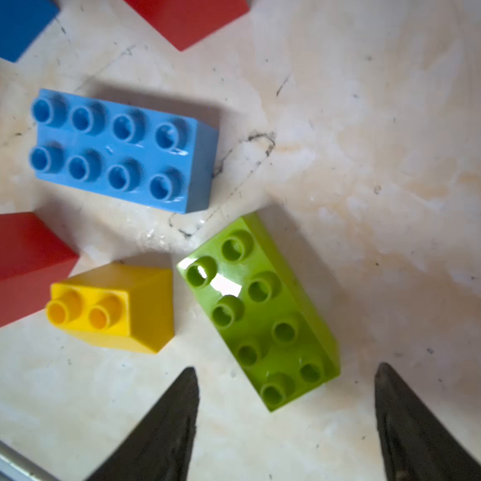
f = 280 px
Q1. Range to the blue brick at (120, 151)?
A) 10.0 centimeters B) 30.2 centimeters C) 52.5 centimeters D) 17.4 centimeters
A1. A)

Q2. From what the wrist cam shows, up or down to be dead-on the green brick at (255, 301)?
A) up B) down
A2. A)

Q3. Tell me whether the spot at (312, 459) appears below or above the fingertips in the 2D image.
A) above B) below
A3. B)

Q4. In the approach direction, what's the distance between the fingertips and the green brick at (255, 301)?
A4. 1.3 centimeters

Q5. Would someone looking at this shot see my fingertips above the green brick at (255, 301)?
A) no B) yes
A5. A)

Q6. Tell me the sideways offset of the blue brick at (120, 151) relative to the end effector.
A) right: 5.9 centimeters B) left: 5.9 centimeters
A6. B)

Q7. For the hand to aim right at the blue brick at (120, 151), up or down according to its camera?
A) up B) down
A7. A)

